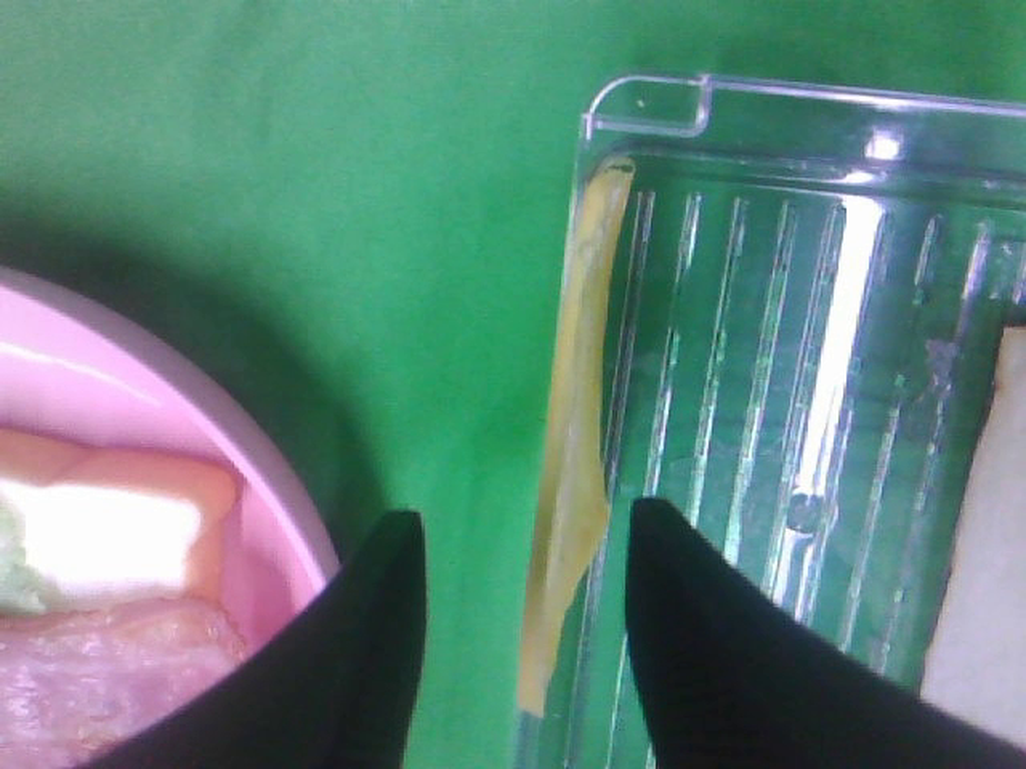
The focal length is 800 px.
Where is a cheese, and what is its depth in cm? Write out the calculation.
Location: (108, 527)
Opposite edges: (119, 449), (119, 601)
Apparent size = 601 - 449 = 152 px
Actual size ≈ 3.6 cm
Distance = focal length * actual size / apparent size = 800 * 3.6 / 152 = 18.9 cm
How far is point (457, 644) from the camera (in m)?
0.225
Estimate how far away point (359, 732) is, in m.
0.076
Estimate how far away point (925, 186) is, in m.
0.188
